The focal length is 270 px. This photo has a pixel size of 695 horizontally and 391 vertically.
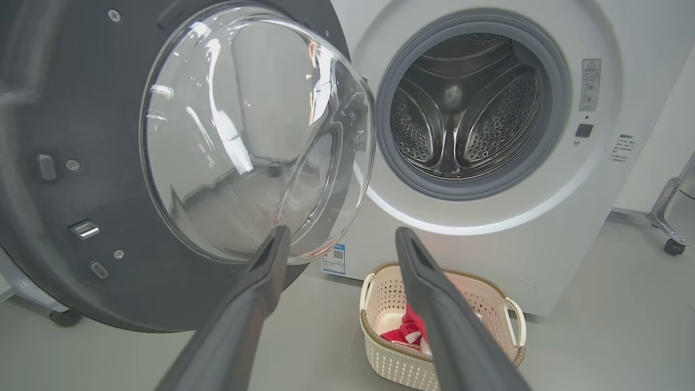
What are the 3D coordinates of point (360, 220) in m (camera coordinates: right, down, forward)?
(0.028, 0.020, 0.615)

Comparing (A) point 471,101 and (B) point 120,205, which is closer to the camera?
(B) point 120,205

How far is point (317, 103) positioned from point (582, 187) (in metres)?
0.488

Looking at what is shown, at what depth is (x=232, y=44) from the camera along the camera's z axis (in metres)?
0.211

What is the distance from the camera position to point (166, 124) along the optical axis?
19.7 cm

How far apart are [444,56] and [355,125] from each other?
54.5 centimetres

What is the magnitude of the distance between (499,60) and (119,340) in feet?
3.735

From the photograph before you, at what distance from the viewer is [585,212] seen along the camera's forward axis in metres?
0.477

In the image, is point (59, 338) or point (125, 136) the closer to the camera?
point (125, 136)

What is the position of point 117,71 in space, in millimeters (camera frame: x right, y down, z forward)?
(-153, -94, 167)

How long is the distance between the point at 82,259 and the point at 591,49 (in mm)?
646

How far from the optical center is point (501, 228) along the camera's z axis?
0.536 meters

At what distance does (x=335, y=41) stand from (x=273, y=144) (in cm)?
21.8

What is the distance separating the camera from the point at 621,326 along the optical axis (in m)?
0.631

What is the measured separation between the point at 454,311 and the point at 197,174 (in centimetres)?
22.1

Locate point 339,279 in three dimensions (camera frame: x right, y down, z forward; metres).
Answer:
(-0.024, 0.195, 0.755)

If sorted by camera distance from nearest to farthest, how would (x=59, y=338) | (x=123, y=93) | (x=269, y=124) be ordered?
(x=123, y=93) → (x=269, y=124) → (x=59, y=338)

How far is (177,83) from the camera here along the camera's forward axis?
194 millimetres

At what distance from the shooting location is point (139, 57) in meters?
0.176

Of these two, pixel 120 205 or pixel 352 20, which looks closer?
pixel 120 205

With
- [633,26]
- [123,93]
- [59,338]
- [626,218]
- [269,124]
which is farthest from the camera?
[626,218]

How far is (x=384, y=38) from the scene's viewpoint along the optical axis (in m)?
0.445

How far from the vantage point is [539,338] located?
60.5cm
